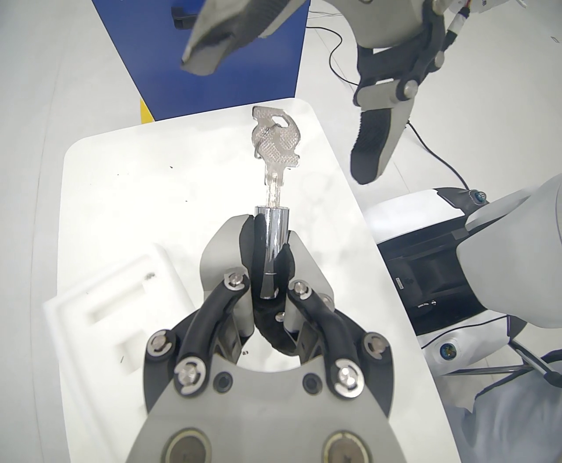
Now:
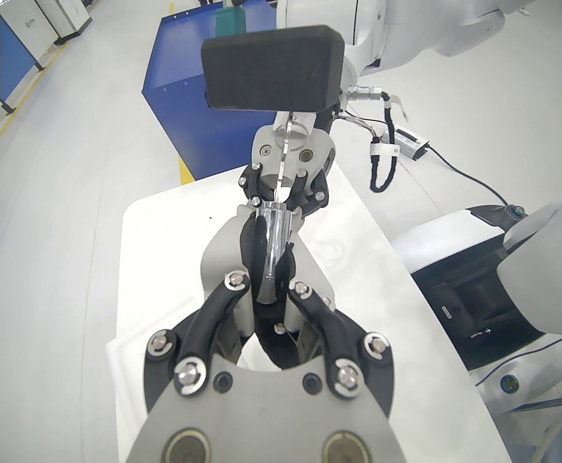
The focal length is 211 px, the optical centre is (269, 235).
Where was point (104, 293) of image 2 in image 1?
[51, 246]
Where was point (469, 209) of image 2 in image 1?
[436, 189]
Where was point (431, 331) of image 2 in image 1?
[389, 301]
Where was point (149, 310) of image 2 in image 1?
[96, 267]
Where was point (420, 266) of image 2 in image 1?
[384, 238]
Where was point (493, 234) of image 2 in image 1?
[454, 216]
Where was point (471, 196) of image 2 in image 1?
[437, 177]
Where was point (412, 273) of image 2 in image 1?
[377, 245]
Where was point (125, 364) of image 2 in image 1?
[67, 326]
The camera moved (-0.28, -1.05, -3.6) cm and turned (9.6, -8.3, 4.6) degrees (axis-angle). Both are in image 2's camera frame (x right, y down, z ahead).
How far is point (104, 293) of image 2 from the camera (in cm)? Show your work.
In image 1: (51, 246)
Lens distortion: too large to triangulate
Estimated depth ≈ 111.0 cm
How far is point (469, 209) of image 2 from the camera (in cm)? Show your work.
In image 1: (436, 189)
Lens distortion: too large to triangulate
Estimated depth ≈ 74.2 cm
